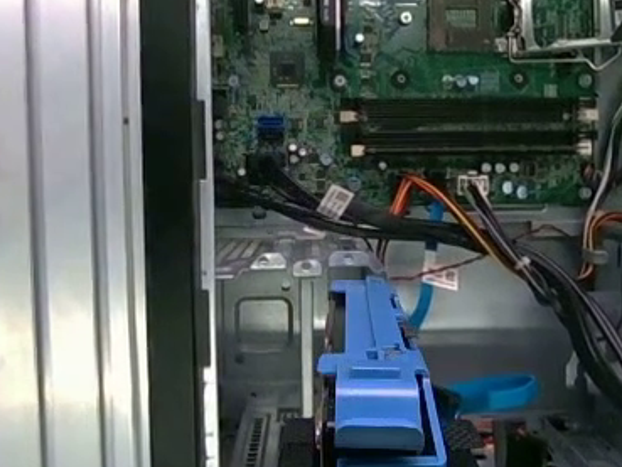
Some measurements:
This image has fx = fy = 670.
Input: Depth of the spot at (86,19) from the viewer? No need to be exact.
Output: roughly 427 millimetres
Input: Depth estimate for the disk located at (381,429), please. No need to be exact.
Output: roughly 128 millimetres
Input: Is it the case that the spot at (187,120) is closer to the camera than the spot at (491,36)? Answer yes or no.
Output: yes
Input: I'm wondering how far the disk located at (381,429) is from the spot at (295,410). No need to be exact.
Output: roughly 322 millimetres
Input: i need the depth for the spot at (58,466)
No need to be exact.
Output: roughly 457 millimetres
